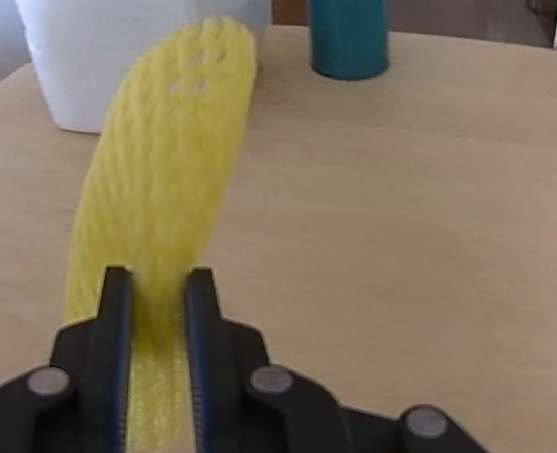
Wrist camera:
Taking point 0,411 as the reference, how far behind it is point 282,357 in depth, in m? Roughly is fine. 0.20
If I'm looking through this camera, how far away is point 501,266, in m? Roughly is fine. 0.30
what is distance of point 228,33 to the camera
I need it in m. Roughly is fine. 0.13
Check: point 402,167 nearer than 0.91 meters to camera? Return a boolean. true
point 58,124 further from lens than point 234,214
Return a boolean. true
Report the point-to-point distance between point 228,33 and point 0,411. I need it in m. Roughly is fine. 0.11
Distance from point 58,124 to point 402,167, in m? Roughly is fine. 0.32
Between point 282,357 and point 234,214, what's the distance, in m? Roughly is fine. 0.12
